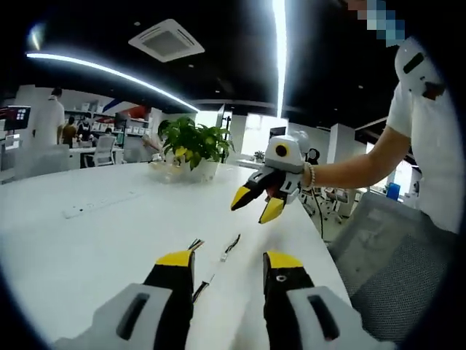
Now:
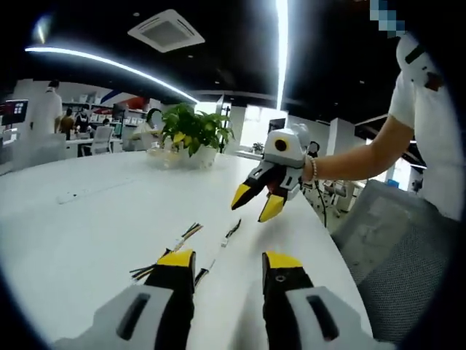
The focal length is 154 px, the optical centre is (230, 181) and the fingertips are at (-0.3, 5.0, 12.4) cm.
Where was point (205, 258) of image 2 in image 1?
[206, 272]
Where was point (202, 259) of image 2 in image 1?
[203, 273]
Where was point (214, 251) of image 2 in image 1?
[214, 265]
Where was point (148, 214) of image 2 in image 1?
[152, 229]
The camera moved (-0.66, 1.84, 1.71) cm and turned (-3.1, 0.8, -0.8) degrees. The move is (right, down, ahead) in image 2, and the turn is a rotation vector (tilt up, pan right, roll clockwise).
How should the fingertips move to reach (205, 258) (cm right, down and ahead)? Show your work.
Match in image 1: (206, 272)
Lens distortion: too large to triangulate
Estimated depth ≈ 18.8 cm
Right of the camera ≈ -3.3 cm
Down from the camera ≈ 10.4 cm
Offset = (right, down, depth) − fingertips = (-3.3, 10.4, 18.8) − (-0.3, 5.0, 12.4) = (-3.0, 5.4, 6.4) cm
Would closing now pinch that exact spot? no
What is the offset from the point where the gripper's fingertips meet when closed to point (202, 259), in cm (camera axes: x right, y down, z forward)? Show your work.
Match in image 1: (203, 273)
Lens distortion: too large to triangulate
Estimated depth ≈ 18.6 cm
Right of the camera ≈ -3.7 cm
Down from the camera ≈ 10.5 cm
Offset = (right, down, depth) − fingertips = (-3.7, 10.5, 18.6) − (-0.3, 5.0, 12.4) = (-3.4, 5.5, 6.2) cm
Would closing now pinch that exact spot? no
